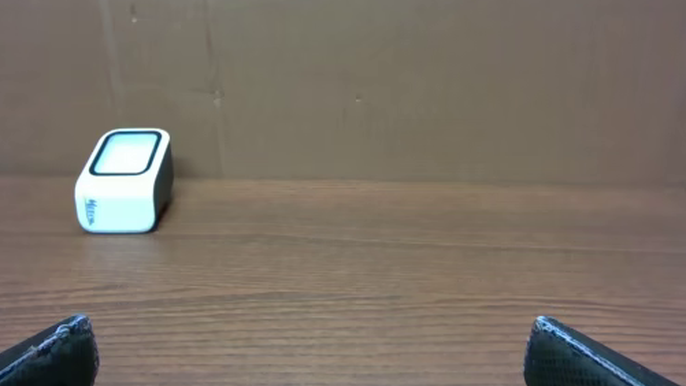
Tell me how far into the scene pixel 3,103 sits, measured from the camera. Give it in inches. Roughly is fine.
24 in
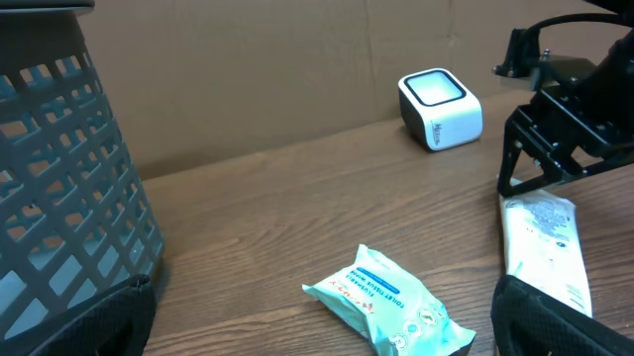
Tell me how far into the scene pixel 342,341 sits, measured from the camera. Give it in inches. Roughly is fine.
10 in
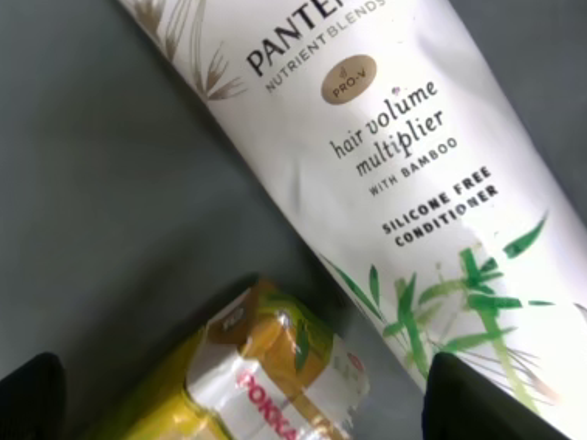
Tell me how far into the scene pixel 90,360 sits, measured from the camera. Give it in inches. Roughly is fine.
6 in
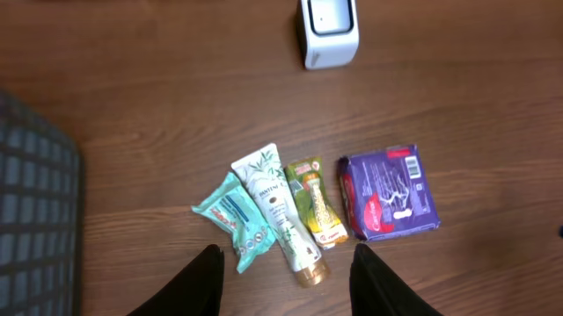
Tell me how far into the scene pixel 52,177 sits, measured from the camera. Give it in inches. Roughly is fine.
13 in
